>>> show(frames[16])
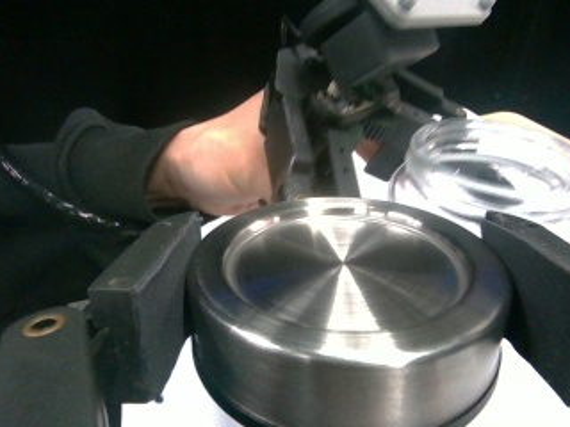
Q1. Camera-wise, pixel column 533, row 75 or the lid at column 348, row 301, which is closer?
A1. Of pixel column 533, row 75 and the lid at column 348, row 301, nearest the camera position is the lid at column 348, row 301.

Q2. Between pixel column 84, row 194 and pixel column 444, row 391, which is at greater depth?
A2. Between pixel column 444, row 391 and pixel column 84, row 194, the one that lies farther from the camera is pixel column 84, row 194.

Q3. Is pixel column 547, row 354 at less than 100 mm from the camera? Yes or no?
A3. Yes

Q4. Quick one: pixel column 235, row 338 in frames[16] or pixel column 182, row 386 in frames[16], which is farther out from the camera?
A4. Of pixel column 182, row 386 in frames[16] and pixel column 235, row 338 in frames[16], the more distant from the viewpoint is pixel column 182, row 386 in frames[16].

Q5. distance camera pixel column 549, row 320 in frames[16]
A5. Judging by eye, pixel column 549, row 320 in frames[16] is 69 mm from the camera.

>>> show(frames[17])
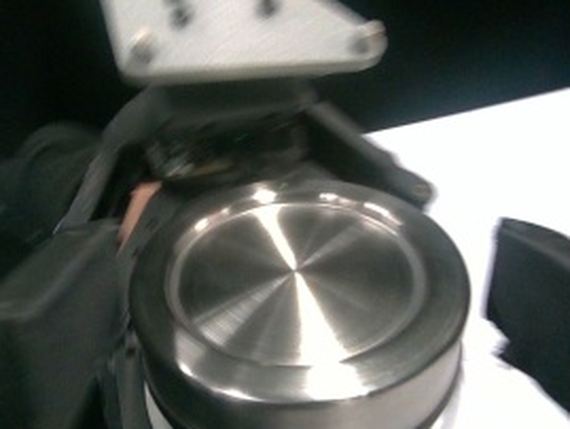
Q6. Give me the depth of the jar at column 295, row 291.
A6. The distance from the camera to the jar at column 295, row 291 is 82 mm.

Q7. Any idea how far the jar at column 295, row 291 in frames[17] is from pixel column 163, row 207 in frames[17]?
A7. Straight-line distance, the jar at column 295, row 291 in frames[17] to pixel column 163, row 207 in frames[17]: 75 mm.

